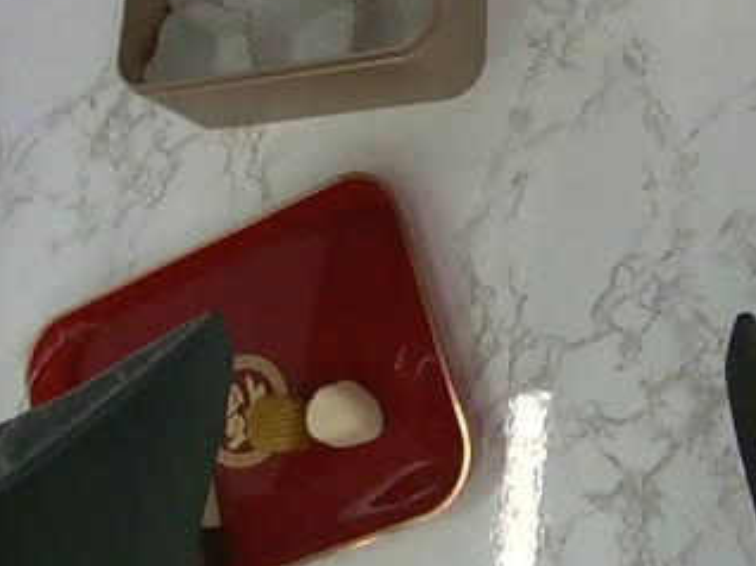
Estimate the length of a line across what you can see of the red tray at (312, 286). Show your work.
Actual size ~ 16.7 cm
Edges: (189, 253), (331, 549)
Size in the image = sqrt((331 - 189)**2 + (549 - 253)**2) = 328 px
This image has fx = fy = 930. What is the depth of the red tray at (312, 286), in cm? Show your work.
Distance = focal length * actual size / size in the image = 930 * 16.7 / 328 = 47.4 cm
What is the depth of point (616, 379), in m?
0.399
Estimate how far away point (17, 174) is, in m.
0.573
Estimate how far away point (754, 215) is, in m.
0.393
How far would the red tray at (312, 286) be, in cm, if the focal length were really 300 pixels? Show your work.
Distance = focal length * actual size / size in the image = 300 * 16.7 / 328 = 15.3 cm
